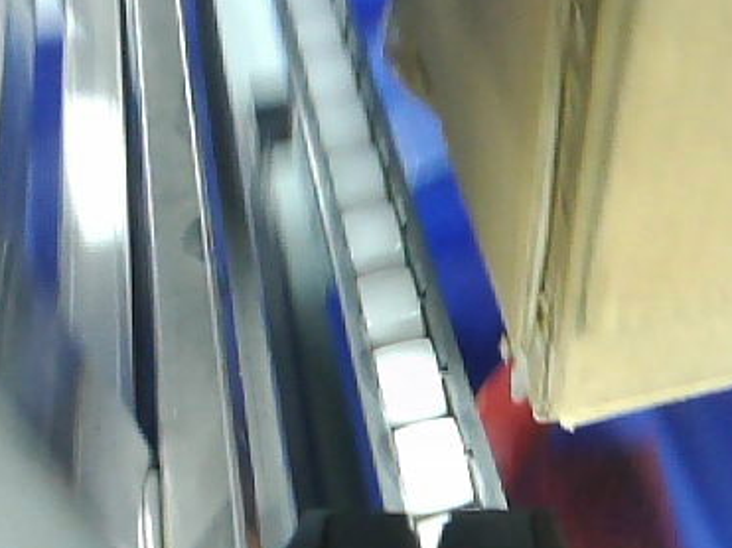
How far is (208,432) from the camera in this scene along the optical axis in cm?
34.0

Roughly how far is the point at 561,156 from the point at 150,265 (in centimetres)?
21.8

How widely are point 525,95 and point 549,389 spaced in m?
0.091

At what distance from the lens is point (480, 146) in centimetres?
28.0

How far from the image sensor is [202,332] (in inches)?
14.37

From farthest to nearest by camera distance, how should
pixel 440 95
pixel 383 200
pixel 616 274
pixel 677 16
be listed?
1. pixel 383 200
2. pixel 440 95
3. pixel 616 274
4. pixel 677 16

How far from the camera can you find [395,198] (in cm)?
44.5

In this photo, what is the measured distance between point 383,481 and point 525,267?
13.4 centimetres

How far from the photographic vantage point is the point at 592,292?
240 millimetres

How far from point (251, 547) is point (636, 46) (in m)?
0.208

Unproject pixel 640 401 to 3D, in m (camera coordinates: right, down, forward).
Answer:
(0.080, 0.037, 0.280)

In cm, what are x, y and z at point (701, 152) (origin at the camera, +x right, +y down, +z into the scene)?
(7.1, -2.6, 20.6)

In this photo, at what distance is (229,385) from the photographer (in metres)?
0.354

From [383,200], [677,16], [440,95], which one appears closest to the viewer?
[677,16]

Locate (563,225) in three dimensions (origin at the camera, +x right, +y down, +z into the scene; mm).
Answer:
(46, -11, 226)

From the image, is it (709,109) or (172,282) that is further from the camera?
(172,282)

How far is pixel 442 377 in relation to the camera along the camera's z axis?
1.220 ft

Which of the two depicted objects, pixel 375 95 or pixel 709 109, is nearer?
pixel 709 109

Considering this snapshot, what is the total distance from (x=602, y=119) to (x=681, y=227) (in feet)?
0.145

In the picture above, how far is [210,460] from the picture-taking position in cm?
33.4

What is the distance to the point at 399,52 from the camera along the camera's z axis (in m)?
0.341

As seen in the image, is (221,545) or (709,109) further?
(221,545)
